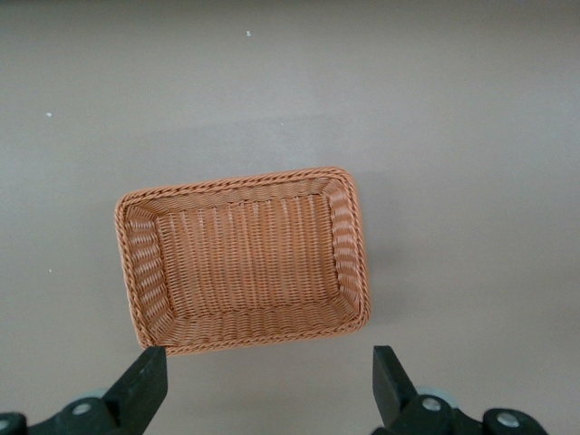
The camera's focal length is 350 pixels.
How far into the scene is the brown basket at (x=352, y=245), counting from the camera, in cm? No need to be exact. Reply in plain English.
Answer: From the viewpoint of this photo, the brown basket at (x=352, y=245) is 50 centimeters away.
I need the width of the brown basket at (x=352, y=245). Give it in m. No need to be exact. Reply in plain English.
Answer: The width of the brown basket at (x=352, y=245) is 0.24 meters.
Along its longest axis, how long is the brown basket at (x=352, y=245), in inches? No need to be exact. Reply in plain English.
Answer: The longest visible dimension of the brown basket at (x=352, y=245) is 13 inches.
